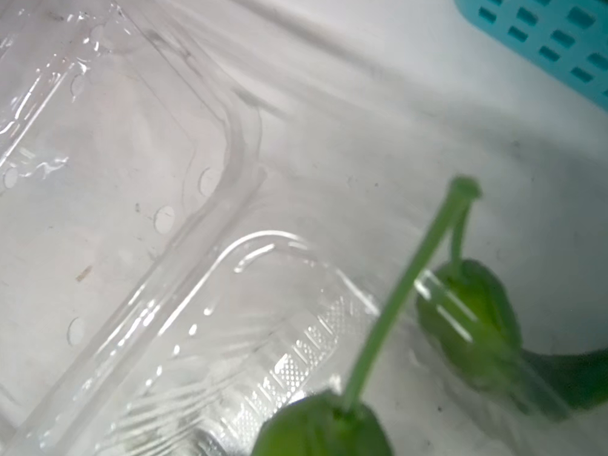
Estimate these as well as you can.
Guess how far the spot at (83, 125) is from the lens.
162 millimeters.
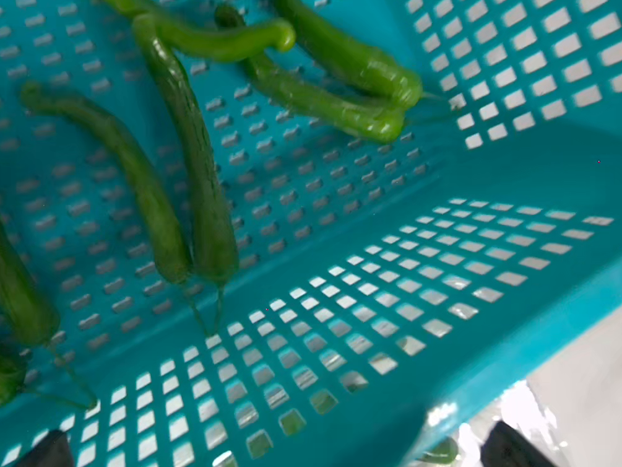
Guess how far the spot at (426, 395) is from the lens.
115 millimeters.
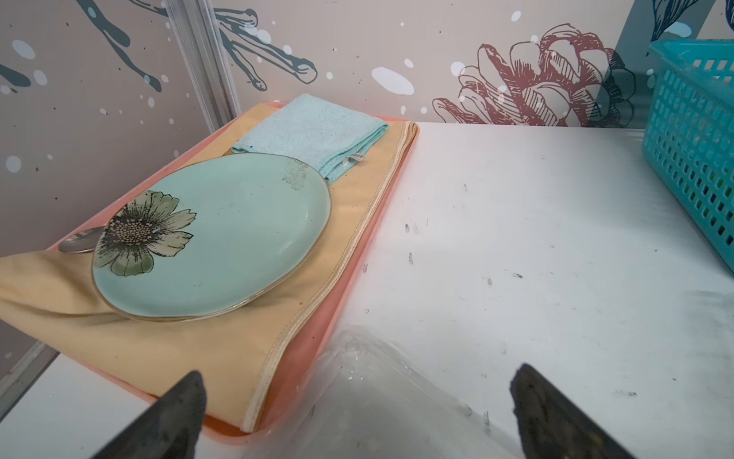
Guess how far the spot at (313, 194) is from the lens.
280 millimeters.
